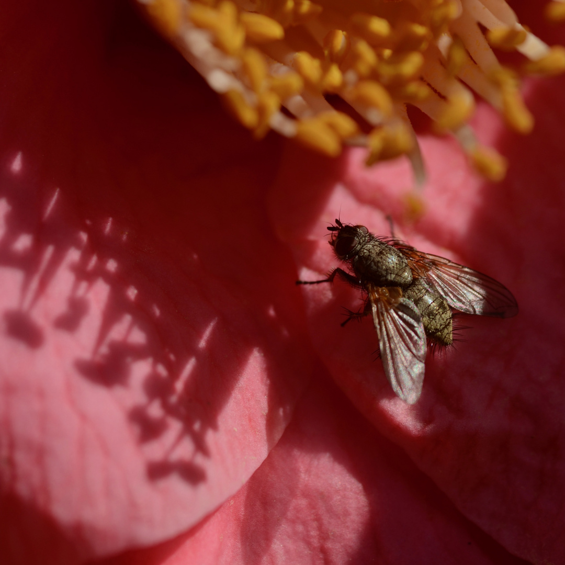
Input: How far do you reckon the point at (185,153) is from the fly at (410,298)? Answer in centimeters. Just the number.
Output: 1.3
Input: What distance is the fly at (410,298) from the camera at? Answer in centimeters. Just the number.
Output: 5.4
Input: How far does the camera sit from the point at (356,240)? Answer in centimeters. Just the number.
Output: 5.4
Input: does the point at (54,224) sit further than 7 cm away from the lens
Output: No
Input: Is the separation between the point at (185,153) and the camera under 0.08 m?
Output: Yes
